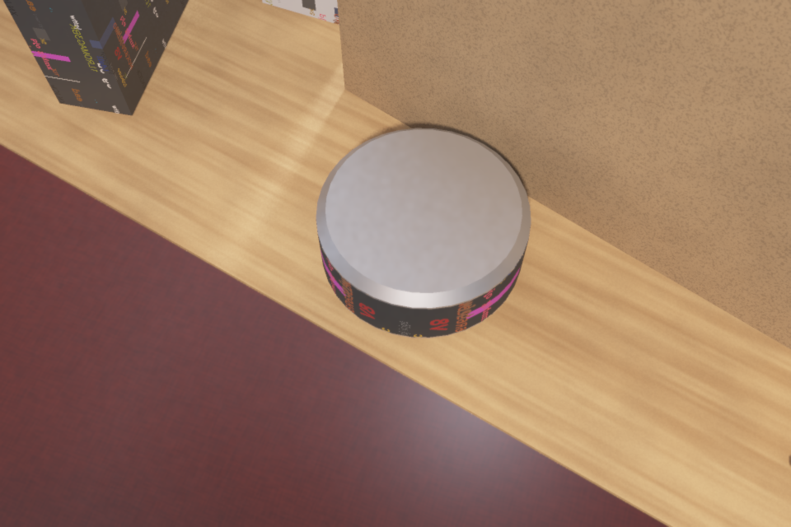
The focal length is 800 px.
Query: Of the surface at (676, 28) and the can seen at (423, 231), which lies nearer to the camera?
Result: The surface at (676, 28).
Query: Tell me the distance between the can seen at (423, 231) and the surface at (676, 28).
Result: About 5 inches.
Query: Given the surface at (748, 236) and the surface at (323, 442), return the one closer to the camera.
Result: The surface at (748, 236).
Query: The surface at (276, 198) closer than 7.7 inches to the lens? Return a boolean.
Result: False
Query: What depth does the camera see the surface at (463, 98) at?
Result: About 13 inches.
